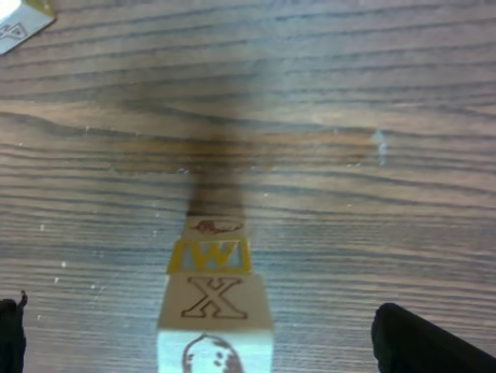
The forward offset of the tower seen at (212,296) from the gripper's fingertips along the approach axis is 1 centimeter.
